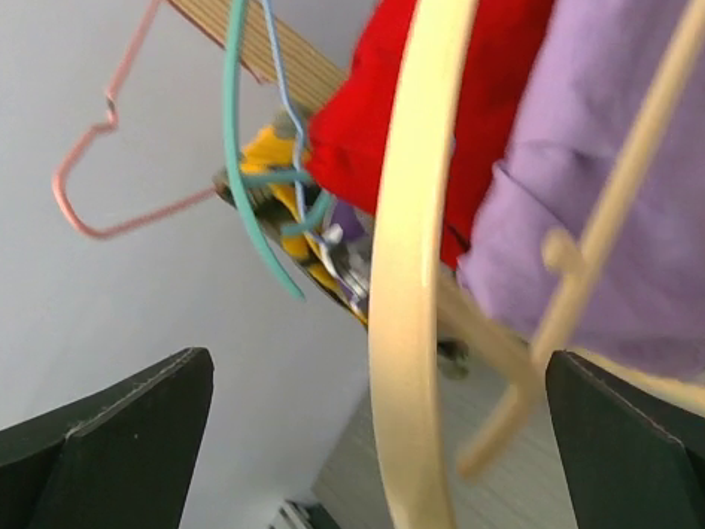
- the purple garment at pixel x=693, y=288 horizontal side vs hand: right
- the purple garment at pixel x=693, y=288 distance along gripper axis (mm): 131
